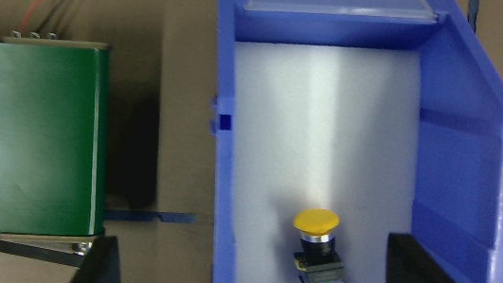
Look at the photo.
**Question:** What forward advance puts the fingertips level with the yellow cap at pixel <315, 221> in cm?
**Answer:** 21.4

**Question:** how far sideways is the yellow cap at pixel <315, 221> from the tool tip
(in cm)
**Answer:** right 7.2

